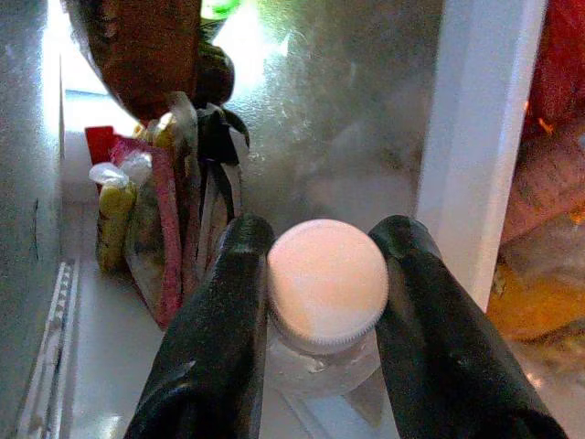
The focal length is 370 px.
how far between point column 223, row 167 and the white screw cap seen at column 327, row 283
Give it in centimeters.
Roughly 27.4 cm
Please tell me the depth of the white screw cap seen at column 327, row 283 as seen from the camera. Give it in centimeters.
Roughly 8.1 cm
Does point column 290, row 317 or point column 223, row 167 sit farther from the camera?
Point column 223, row 167
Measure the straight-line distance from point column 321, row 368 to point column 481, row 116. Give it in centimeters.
Roughly 8.4 cm
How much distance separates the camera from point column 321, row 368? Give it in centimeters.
Roughly 9.6 cm
